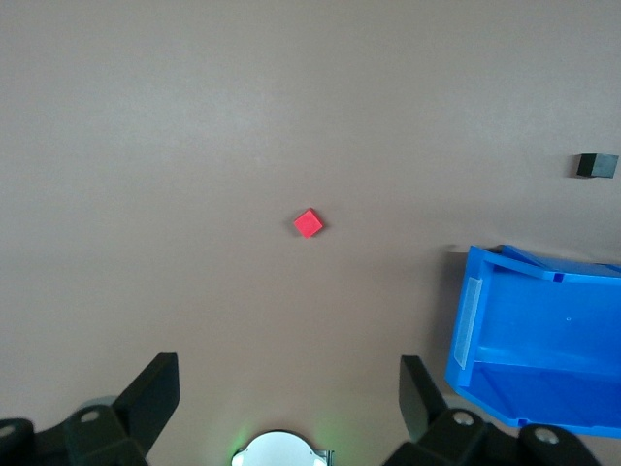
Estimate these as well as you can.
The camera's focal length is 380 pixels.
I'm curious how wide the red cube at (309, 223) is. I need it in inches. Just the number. 1.6
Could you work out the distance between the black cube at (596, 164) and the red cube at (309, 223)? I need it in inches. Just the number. 17.8
